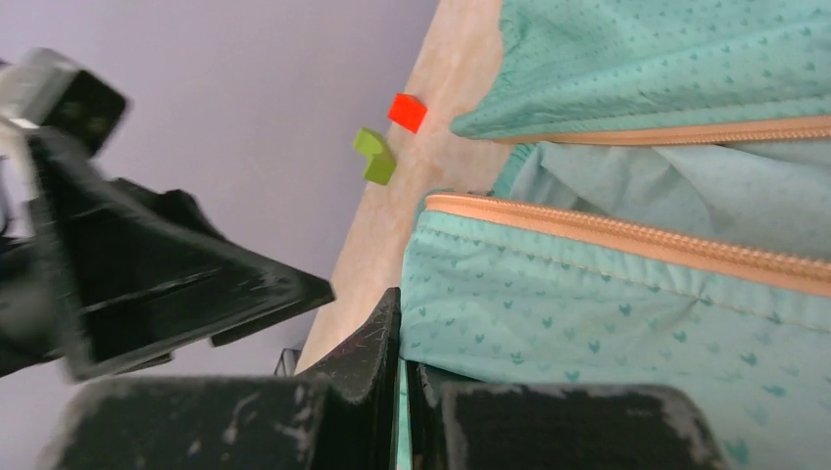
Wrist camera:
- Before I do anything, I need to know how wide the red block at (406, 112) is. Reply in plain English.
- The red block at (406, 112) is roughly 3 centimeters across.
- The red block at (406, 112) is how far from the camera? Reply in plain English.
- In this image, the depth of the red block at (406, 112) is roughly 39 centimeters.
